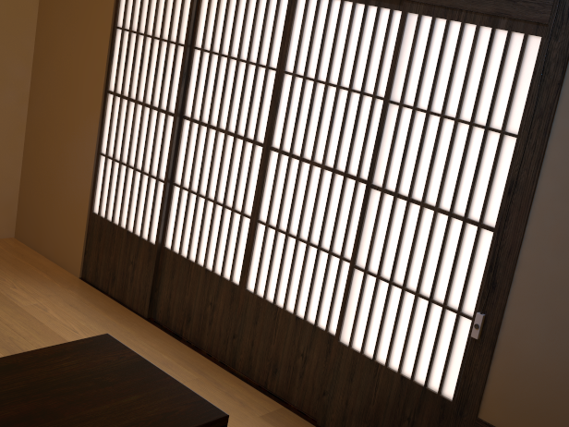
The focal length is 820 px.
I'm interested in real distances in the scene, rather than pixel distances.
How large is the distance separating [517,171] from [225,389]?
185cm

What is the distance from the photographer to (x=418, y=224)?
3451 mm

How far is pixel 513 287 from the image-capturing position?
10.4ft

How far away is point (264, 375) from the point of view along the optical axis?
4185 millimetres

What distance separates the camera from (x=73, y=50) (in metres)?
5.02

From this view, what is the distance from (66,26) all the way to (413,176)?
8.79 feet

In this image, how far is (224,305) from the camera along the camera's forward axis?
14.3 feet

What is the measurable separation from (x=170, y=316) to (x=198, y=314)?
238mm

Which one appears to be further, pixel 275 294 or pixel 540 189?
pixel 275 294

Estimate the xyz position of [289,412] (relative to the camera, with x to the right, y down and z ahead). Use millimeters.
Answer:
(25, 961, 3988)

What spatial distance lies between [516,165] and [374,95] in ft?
2.51

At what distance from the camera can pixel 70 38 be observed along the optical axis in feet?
16.5

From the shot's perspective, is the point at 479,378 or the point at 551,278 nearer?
the point at 551,278

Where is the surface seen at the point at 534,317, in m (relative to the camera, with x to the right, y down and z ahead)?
(0.95, 0.39, 3.12)

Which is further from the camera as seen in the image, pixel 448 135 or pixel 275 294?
pixel 448 135

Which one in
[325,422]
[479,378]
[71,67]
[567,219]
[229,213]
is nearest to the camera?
[567,219]

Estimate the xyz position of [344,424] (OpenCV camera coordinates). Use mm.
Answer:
(276, 974, 3813)

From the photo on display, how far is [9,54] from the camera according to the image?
5.20 m

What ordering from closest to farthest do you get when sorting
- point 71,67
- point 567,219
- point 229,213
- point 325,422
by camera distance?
point 567,219 → point 325,422 → point 71,67 → point 229,213

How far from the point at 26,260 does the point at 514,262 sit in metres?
3.32

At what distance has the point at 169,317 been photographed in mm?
4660

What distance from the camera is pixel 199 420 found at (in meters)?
1.89

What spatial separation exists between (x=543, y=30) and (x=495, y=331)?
1170 millimetres
